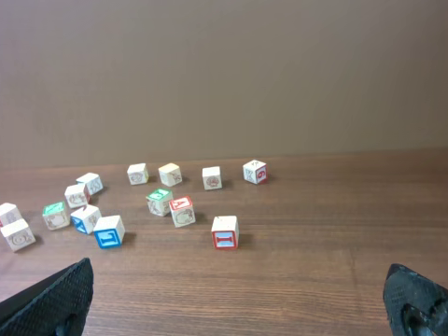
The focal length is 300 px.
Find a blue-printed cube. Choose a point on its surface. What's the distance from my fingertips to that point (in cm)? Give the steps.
Where the fingertips would meet: at (238, 278), depth ≈ 9.5 cm
Blue-printed cube: at (87, 215), depth ≈ 43.9 cm
Ahead = object depth - fingertip depth = 43.9 - 9.5 = 34.4 cm
Right of the fingertips ≈ -22.0 cm
Down from the fingertips ≈ 3.5 cm
Straight-line distance = sqrt(ahead^2 + right^2 + down^2) = sqrt(34.4^2 + (-22.0)^2 + 3.5^2) = 41.0 cm
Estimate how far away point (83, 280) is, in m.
0.090
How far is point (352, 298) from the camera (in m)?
0.299
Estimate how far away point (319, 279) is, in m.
0.324
